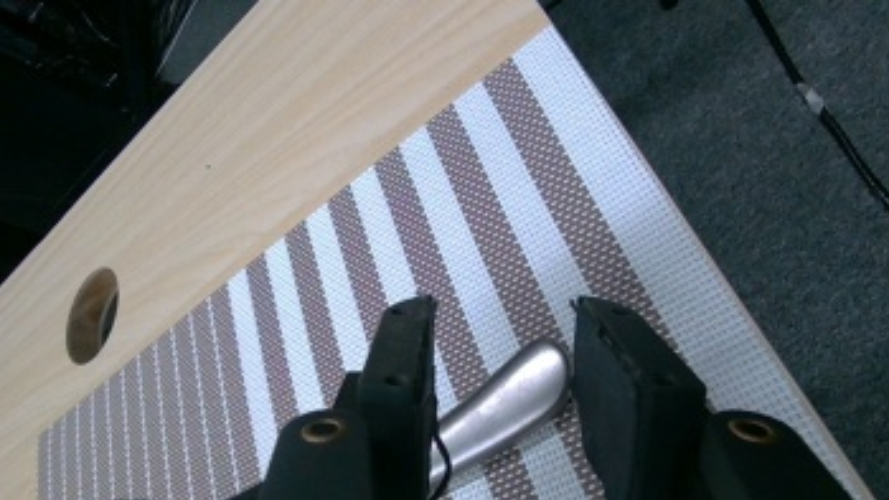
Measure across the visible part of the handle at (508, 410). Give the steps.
Physical size ≈ 1.5 cm
Edge pixels: (485, 383), (526, 432)
Apparent size = √((526 - 485)² + (432 - 383)²) = 64 px
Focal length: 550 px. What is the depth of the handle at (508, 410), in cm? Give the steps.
Depth = focal length × physical size / apparent size = 550 × 1.5 / 64 = 12.9 cm
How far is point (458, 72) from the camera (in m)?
0.178
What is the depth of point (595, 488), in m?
0.125
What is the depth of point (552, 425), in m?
0.134
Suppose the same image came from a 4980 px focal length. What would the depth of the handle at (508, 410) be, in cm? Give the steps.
Depth = focal length × physical size / apparent size = 4980 × 1.5 / 64 = 116.7 cm
